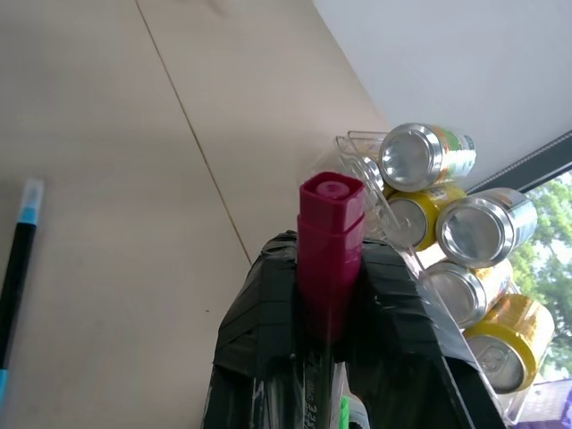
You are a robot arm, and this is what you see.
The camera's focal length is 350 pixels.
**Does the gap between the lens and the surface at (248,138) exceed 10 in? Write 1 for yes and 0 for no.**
1

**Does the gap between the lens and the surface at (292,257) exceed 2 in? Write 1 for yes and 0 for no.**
1

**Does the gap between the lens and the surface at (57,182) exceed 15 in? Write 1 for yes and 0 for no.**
0

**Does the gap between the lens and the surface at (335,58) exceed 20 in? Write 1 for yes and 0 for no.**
1

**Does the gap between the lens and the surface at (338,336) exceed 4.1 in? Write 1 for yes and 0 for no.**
0

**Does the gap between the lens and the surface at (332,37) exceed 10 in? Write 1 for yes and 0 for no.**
1

